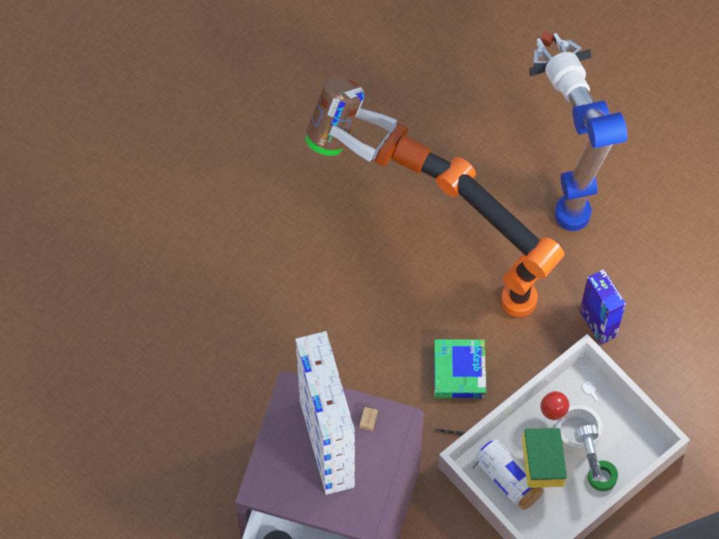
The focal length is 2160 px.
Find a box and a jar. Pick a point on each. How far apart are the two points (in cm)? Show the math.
Box: pixel (460, 368), depth ≈ 440.3 cm
Jar: pixel (508, 474), depth ≈ 427.2 cm
Offset across the image ≈ 22.1 cm
Depth offset = 440.3 - 427.2 = 13.1 cm
Distance = √(offset across the image² + depth offset²) = √(22.1² + 13.1²) = 25.7 cm
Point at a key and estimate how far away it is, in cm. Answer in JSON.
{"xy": [590, 389], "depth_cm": 441.1}
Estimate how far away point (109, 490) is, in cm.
432.6
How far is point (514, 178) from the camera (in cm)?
462.2
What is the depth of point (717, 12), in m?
4.796
